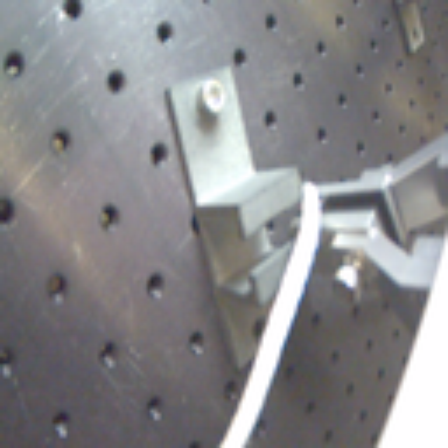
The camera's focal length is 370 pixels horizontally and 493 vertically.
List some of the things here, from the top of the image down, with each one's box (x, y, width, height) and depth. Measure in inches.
silver metal bracket: [396, 0, 31, 52], 9.2 in
silver metal bracket: [168, 70, 133, 298], 4.6 in
metal screw: [200, 80, 28, 36], 5.1 in

